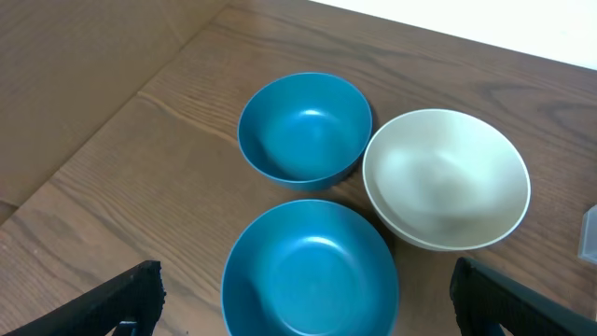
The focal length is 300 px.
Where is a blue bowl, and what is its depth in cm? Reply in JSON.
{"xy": [310, 280], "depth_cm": 34.1}
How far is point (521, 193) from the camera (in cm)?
30.2
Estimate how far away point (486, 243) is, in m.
0.286
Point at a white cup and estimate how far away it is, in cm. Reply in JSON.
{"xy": [446, 178], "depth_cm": 38.5}
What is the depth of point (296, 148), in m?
0.438
